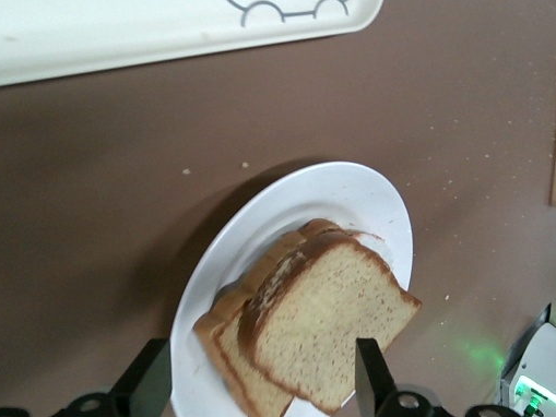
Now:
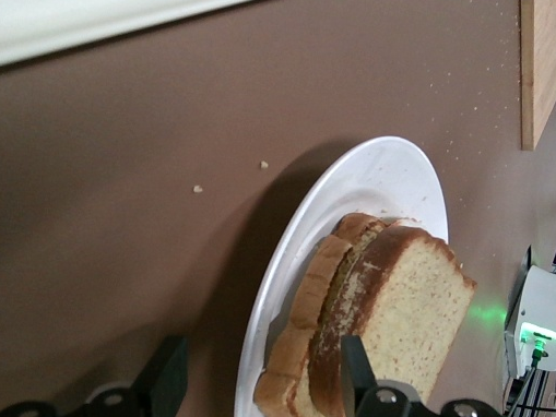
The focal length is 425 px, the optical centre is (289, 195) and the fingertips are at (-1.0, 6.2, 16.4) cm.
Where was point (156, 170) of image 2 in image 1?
[155, 153]
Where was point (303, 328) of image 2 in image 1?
[247, 292]
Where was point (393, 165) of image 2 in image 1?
[358, 186]
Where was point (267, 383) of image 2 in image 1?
[205, 321]
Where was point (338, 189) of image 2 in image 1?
[299, 195]
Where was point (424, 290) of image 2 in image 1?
[351, 289]
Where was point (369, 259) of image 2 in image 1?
[302, 250]
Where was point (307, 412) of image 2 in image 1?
[233, 351]
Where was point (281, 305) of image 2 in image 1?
[240, 274]
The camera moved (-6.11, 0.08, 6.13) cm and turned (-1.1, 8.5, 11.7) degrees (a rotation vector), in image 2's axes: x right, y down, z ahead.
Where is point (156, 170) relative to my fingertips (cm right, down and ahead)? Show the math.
Match in image 1: (155, 153)
Lens distortion: small
Without the rotation = (155, 153) rotated by (1.1, -8.5, -11.7) degrees = (75, 178)
Parallax in x = 75 − 156 = -81 px
Pixels from centre = 75 − 289 = -214 px
Depth = (focal length × move right − pixels from centre × move ahead) ÷ parallax = (425 × (-6.11) − (-214) × 6.13) ÷ (-81) = (-2596.75 − (-1311.82)) ÷ (-81) = -1284.93 ÷ (-81) = 15.9 cm
Right of the camera = (x − centre x) × depth ÷ focal length = (156 − 289) × 15.9 ÷ 425 = -5.0 cm
Down from the camera = (y − centre y) × depth ÷ focal length = (170 − 195) × 15.9 ÷ 425 = -0.9 cm
From the fingertips = (right, down, depth) − fingertips = (-5.0, -0.9, 15.9) − (-1.0, 6.2, 16.4) = (-4.0, -7.1, -0.5) cm
If I closed now, would that point be between the fingertips? no
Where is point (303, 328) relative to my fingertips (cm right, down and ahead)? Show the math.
Match in image 1: (247, 292)
Lens distortion: small
Without the rotation = (247, 292) rotated by (1.1, -8.5, -11.7) degrees = (203, 299)
Parallax in x = 203 − 303 = -100 px
Pixels from centre = 203 − 289 = -86 px
Depth = (focal length × move right − pixels from centre × move ahead) ÷ parallax = (425 × (-6.11) − (-86) × 6.13) ÷ (-100) = (-2596.75 − (-527.18)) ÷ (-100) = -2069.57 ÷ (-100) = 20.7 cm
Right of the camera = (x − centre x) × depth ÷ focal length = (303 − 289) × 20.7 ÷ 425 = 0.7 cm
Down from the camera = (y − centre y) × depth ÷ focal length = (328 − 195) × 20.7 ÷ 425 = 6.5 cm
From the fingertips = (right, down, depth) − fingertips = (0.7, 6.5, 20.7) − (-1.0, 6.2, 16.4) = (1.7, 0.3, 4.3) cm
If I closed now, would that point be between the fingertips? no
